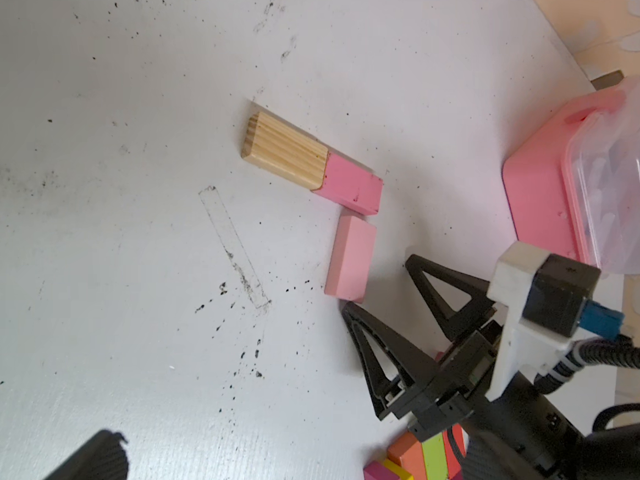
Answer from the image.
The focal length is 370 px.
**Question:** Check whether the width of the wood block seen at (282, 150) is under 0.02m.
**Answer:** nope

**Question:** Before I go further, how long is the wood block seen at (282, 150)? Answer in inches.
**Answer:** 2.4in

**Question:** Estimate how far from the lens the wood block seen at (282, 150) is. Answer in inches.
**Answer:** 9.8in

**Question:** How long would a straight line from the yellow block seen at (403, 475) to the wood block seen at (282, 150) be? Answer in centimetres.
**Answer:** 26.2cm

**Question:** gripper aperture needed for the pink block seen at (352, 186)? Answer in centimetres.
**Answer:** 3.2cm

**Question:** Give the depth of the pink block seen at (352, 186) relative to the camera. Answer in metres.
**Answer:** 0.283m

